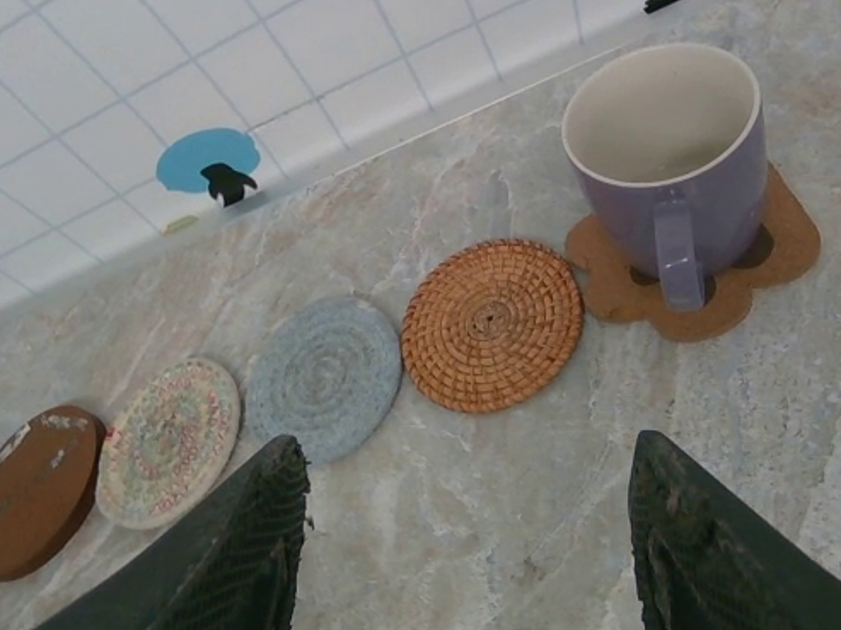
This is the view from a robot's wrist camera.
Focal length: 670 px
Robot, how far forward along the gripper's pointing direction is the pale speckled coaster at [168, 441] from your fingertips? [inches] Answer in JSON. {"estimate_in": 9.5}
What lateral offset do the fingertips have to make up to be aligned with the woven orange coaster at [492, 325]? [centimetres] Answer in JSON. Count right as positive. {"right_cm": 1.6}
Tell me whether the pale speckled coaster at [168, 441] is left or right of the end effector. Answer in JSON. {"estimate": "left"}
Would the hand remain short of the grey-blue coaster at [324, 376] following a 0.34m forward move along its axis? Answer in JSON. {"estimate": false}
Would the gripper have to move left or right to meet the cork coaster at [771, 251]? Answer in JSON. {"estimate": "right"}
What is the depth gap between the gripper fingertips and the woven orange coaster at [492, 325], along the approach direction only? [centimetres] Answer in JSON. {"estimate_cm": 23.9}
